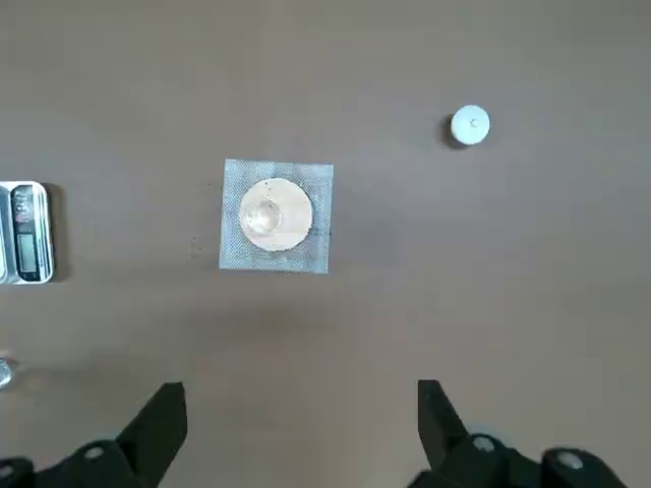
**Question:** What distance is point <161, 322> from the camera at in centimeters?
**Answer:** 59 cm

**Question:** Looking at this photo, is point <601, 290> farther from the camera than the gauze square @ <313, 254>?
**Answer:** Yes

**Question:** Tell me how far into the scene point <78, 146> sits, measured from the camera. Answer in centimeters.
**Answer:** 57 cm

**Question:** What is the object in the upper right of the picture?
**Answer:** It is a small, round white object that looks like a cap or knob.

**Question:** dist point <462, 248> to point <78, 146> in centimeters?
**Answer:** 58 cm

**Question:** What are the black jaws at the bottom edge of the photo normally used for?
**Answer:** They are used for gripping and picking up objects.

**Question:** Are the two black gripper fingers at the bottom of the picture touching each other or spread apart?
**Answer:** Spread apart

